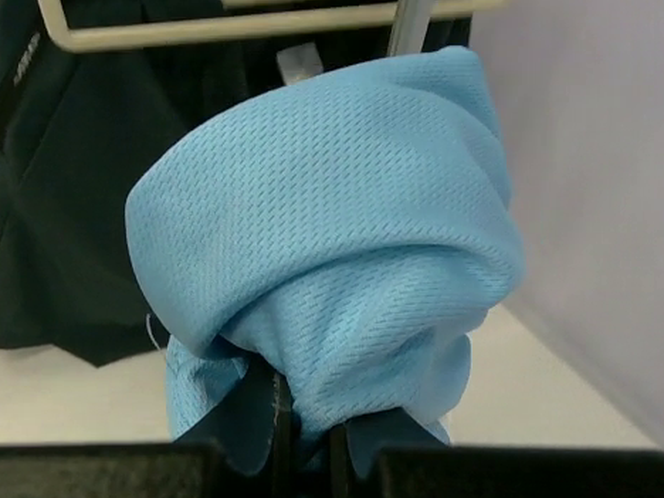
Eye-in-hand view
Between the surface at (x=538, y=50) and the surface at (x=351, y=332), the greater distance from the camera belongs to the surface at (x=538, y=50).
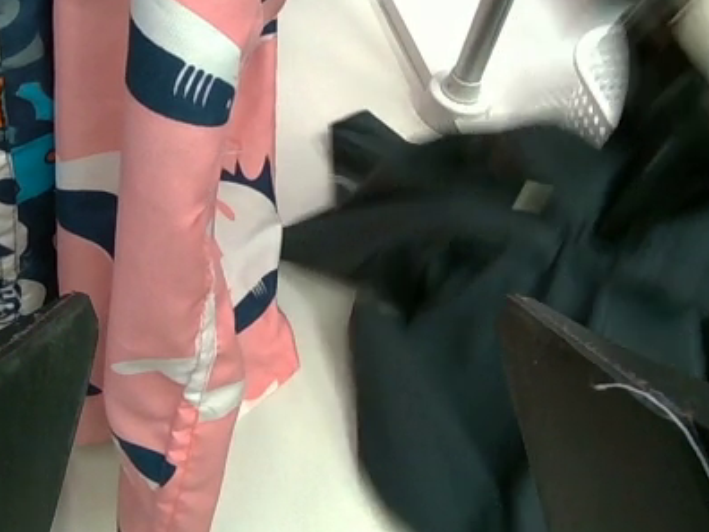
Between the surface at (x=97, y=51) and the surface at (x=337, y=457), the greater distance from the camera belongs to the surface at (x=337, y=457).
